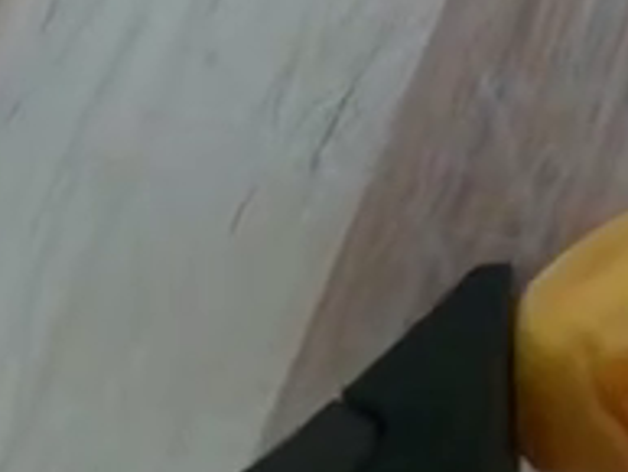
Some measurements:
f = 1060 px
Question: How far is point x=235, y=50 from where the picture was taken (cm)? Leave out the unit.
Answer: 11

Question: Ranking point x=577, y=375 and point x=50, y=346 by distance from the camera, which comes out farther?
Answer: point x=50, y=346

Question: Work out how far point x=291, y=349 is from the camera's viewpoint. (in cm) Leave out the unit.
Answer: 12

